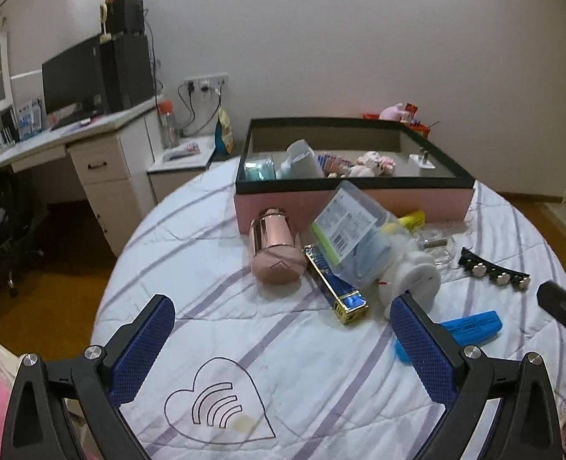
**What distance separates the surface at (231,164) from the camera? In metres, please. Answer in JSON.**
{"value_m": 0.396}

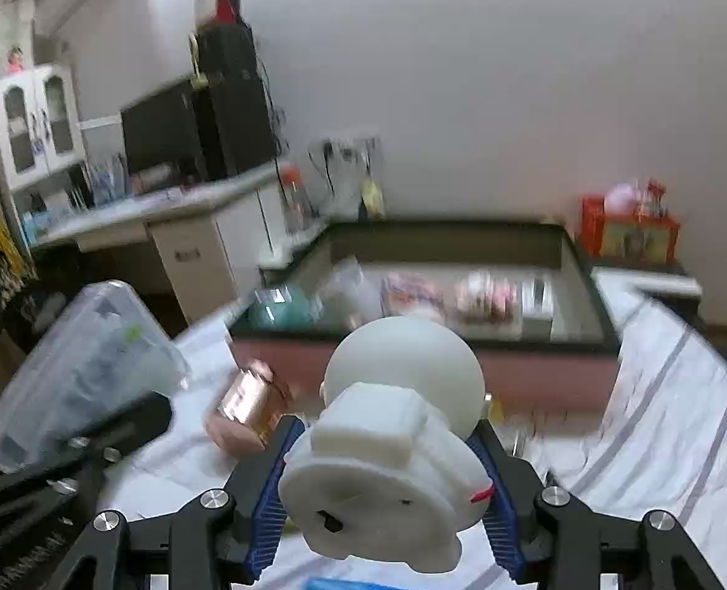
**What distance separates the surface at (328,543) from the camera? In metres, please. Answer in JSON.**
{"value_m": 0.079}

